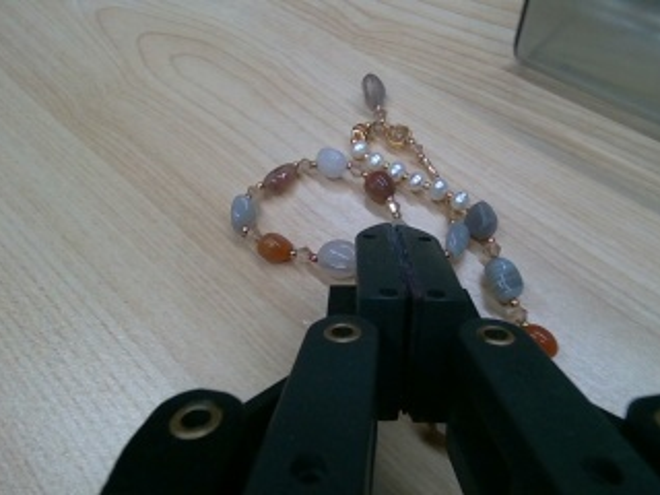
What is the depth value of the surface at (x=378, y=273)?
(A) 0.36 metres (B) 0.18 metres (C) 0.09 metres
(C)
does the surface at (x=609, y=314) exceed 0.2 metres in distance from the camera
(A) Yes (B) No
(B)
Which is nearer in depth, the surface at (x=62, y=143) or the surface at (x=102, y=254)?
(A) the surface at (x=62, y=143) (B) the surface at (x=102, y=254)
(B)
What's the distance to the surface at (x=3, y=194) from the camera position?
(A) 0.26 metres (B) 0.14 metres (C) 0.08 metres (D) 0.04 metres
(B)
